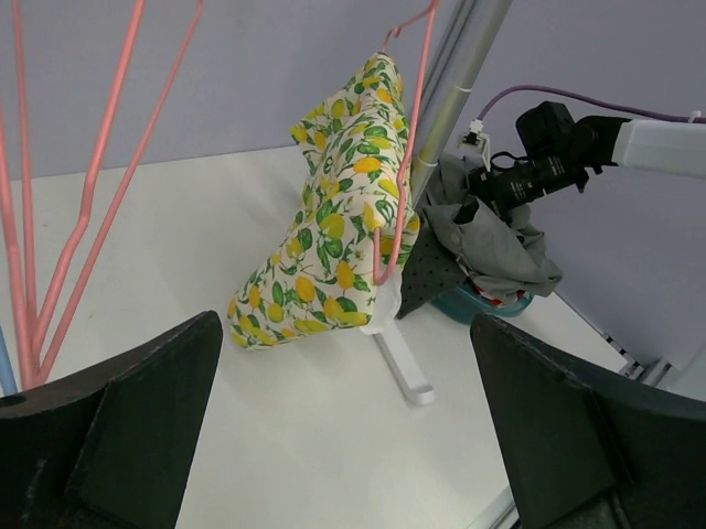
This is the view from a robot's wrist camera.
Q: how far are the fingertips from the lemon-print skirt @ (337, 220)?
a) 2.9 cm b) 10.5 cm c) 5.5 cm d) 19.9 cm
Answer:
d) 19.9 cm
